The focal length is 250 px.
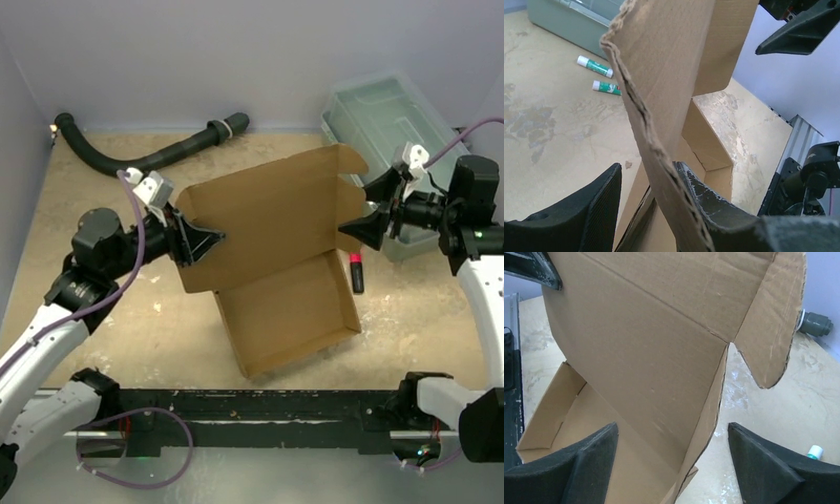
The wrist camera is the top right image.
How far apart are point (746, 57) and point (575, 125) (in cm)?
55.2

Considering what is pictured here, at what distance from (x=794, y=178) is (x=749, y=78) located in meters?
0.37

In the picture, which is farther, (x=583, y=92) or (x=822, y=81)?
(x=822, y=81)

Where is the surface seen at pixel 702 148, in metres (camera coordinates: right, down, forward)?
(0.055, 0.041, 0.465)

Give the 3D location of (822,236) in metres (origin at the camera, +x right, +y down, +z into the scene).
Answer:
(0.020, 0.015, 0.033)

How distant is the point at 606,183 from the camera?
0.11m

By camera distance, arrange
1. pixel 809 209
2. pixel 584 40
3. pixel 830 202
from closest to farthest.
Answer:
pixel 809 209 < pixel 584 40 < pixel 830 202

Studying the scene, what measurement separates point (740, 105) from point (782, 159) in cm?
18.3

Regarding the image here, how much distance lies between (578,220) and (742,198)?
1.636 ft

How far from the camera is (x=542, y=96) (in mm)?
465

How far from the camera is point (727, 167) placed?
0.48m

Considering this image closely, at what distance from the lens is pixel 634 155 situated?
47.3cm

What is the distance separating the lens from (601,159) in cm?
44.1

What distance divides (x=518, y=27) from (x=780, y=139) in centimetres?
70.4

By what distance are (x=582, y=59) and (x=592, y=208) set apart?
20.18 inches

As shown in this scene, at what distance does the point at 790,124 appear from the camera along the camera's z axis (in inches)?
30.35

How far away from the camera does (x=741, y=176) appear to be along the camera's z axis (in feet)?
1.82

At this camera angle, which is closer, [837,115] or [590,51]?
[590,51]

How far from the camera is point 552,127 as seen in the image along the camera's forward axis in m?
0.44

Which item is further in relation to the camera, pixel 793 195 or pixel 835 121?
pixel 835 121

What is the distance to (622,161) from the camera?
0.46 meters

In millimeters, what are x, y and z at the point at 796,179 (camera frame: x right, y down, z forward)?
(257, 111, 523)

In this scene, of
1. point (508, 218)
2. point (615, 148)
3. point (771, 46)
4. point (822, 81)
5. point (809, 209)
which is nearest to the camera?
point (771, 46)
